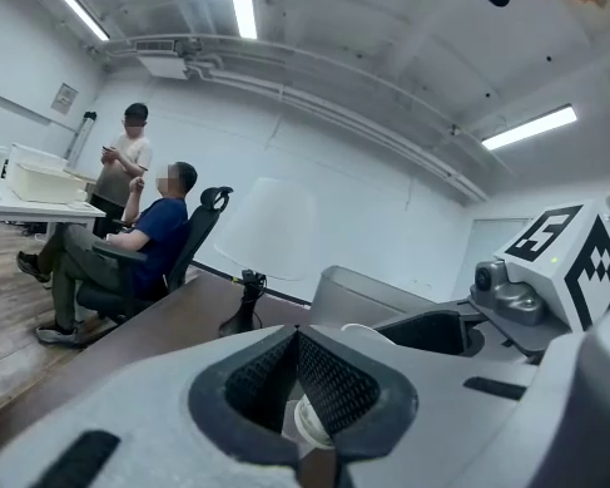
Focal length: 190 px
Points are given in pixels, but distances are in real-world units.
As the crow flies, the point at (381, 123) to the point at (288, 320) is three hundred fourteen centimetres.
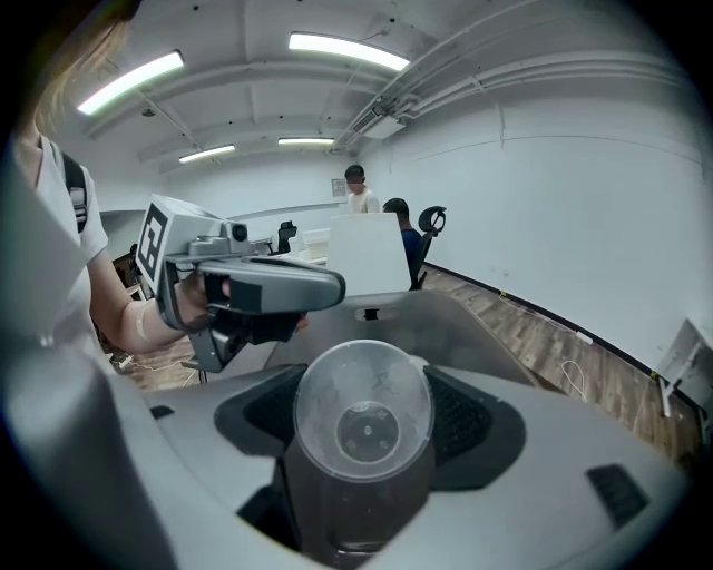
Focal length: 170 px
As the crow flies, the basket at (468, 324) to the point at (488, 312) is two hundred six centimetres.
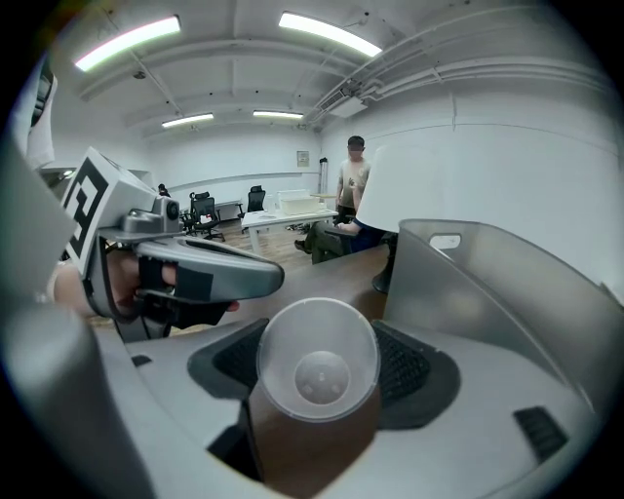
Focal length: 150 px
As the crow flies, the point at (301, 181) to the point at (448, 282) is five hundred forty-two centimetres.
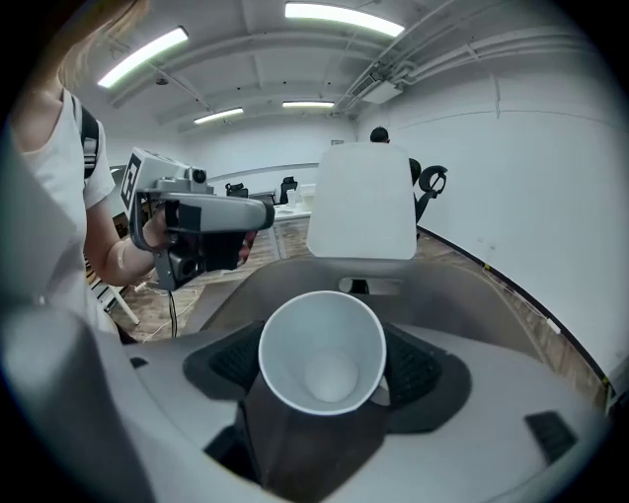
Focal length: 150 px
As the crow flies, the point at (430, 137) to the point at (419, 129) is thirty-three centimetres.
